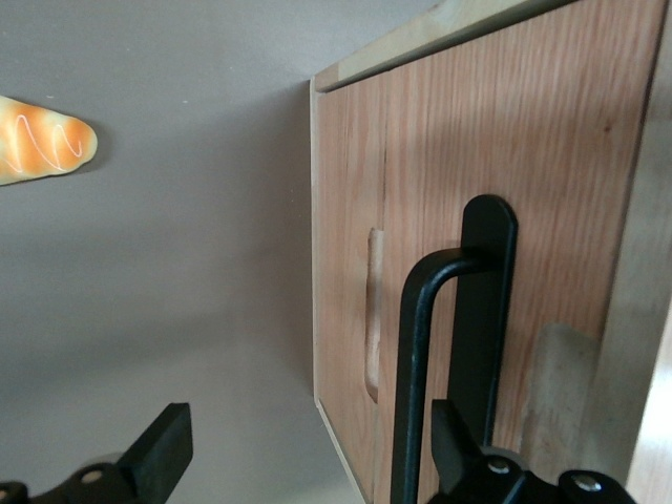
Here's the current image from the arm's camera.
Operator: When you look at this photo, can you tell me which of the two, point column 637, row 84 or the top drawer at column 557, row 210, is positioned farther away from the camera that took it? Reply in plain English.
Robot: It's the top drawer at column 557, row 210.
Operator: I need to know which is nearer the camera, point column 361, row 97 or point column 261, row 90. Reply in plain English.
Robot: Point column 361, row 97 sits closer.
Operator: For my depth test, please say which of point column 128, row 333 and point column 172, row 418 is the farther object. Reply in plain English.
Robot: It's point column 128, row 333.
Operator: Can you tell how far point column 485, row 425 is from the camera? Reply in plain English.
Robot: Point column 485, row 425 sits about 16.3 centimeters away.
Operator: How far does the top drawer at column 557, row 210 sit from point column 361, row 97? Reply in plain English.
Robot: About 17.2 centimeters, straight-line.
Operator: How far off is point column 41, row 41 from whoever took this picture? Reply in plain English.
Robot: It's about 29.8 centimeters away.
